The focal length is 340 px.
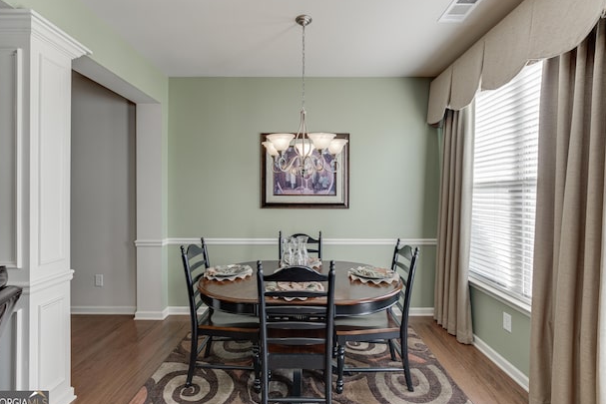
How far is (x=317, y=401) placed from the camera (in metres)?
1.84

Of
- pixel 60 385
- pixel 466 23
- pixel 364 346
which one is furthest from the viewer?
pixel 364 346

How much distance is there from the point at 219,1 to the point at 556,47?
207 cm

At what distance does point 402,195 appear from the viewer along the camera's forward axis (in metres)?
3.78

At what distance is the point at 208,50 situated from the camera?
3.07 meters

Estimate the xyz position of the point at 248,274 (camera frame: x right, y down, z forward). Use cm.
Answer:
(-40, 54, 249)

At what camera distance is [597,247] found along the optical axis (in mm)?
1666

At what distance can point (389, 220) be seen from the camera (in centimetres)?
379

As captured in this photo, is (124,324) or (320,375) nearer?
(320,375)

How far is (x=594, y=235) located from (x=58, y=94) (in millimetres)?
3095

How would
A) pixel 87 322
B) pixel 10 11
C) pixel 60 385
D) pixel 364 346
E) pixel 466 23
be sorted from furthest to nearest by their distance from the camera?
pixel 87 322 → pixel 364 346 → pixel 466 23 → pixel 60 385 → pixel 10 11

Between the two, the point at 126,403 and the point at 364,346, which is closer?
the point at 126,403

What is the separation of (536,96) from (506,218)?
3.05 feet

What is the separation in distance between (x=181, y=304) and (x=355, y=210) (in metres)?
2.24

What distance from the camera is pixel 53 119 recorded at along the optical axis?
2.04m

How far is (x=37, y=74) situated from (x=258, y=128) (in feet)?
7.00

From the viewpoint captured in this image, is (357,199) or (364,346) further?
(357,199)

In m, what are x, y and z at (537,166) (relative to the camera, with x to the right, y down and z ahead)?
(1.51, -0.23, 2.15)

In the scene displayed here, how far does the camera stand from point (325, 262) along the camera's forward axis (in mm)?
3061

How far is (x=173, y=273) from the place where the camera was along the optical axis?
3.84 meters

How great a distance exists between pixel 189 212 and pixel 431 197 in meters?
2.74

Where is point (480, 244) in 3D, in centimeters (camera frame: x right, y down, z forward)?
(160, 39, 304)

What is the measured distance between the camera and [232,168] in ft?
12.5
